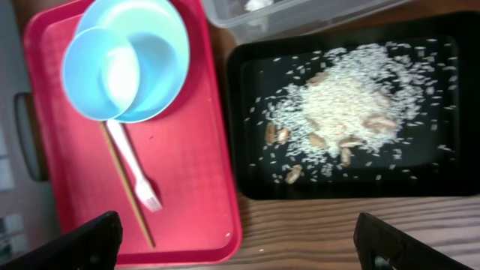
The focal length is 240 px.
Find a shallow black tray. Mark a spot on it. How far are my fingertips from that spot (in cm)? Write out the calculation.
Where the fingertips would meet: pixel (237, 223), depth ≈ 9.5 cm
Shallow black tray: pixel (256, 79), depth ≈ 32.1 cm
Forward = object depth - fingertip depth = 32.1 - 9.5 = 22.6 cm
Right of the fingertips ≈ 2.4 cm
Down from the fingertips ≈ -10.8 cm
Straight-line distance = √(forward² + right² + down²) = √(22.6² + 2.4² + (-10.8)²) = 25.2 cm
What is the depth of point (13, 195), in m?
0.359
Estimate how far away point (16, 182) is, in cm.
36.4
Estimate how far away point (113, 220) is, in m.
0.089
